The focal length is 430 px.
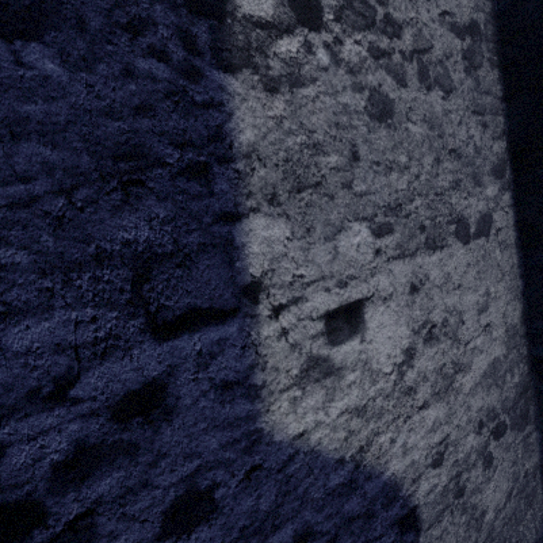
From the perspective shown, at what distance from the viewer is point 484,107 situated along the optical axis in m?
2.63

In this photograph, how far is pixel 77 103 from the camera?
1382 mm

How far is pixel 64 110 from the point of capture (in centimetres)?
136

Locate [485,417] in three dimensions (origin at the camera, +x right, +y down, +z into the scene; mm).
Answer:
(1374, 939, 2525)

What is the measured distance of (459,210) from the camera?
8.00 ft

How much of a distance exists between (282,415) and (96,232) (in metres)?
0.92

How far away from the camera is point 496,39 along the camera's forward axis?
2733 mm

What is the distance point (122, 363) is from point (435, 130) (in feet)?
6.37

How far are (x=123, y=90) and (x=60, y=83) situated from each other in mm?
168

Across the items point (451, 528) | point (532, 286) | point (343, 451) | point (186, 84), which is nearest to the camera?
point (186, 84)

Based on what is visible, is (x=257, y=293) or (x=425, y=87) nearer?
(x=257, y=293)

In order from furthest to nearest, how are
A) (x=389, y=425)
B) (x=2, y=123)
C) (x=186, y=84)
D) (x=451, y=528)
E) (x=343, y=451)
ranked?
1. (x=451, y=528)
2. (x=389, y=425)
3. (x=343, y=451)
4. (x=186, y=84)
5. (x=2, y=123)

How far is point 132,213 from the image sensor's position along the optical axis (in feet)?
4.71

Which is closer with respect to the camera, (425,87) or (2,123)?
(2,123)

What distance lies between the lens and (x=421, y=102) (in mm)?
2276

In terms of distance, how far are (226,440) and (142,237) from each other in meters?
0.76

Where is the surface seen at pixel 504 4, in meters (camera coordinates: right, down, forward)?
(1.45, -1.63, 2.71)

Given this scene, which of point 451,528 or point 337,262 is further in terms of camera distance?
point 451,528

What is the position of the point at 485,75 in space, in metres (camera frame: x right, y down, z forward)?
(1.32, -1.18, 2.65)

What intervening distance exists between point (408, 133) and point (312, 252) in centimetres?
89

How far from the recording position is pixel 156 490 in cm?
140

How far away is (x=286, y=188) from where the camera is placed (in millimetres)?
1764

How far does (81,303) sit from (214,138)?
71 centimetres
